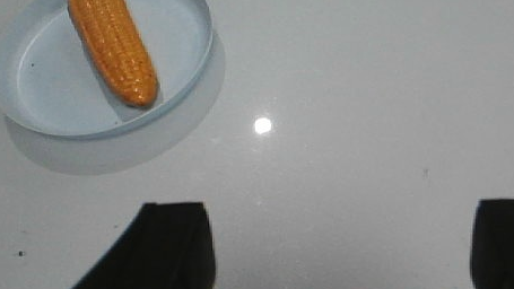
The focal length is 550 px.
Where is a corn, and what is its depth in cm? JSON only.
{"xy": [99, 15], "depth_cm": 45.4}
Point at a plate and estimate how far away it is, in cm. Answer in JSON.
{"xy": [46, 86], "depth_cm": 46.8}
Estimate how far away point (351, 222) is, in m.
0.38
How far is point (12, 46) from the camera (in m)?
0.48
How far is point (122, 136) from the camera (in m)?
0.44
